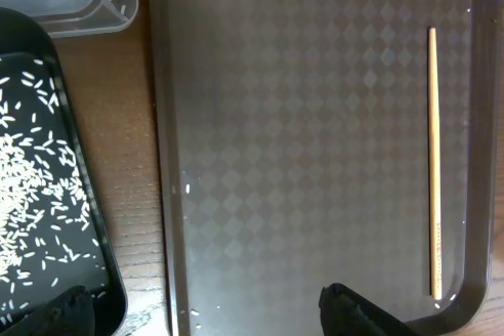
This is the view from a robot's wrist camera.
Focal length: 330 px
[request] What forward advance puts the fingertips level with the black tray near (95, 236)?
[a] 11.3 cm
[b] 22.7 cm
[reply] [a]
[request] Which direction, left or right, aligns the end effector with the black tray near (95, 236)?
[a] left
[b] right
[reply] [a]
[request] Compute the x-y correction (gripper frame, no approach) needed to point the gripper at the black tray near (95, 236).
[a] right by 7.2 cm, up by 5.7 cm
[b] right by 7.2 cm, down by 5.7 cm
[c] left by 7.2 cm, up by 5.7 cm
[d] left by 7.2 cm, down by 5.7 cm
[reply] [d]
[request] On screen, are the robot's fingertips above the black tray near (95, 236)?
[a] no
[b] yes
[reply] [a]
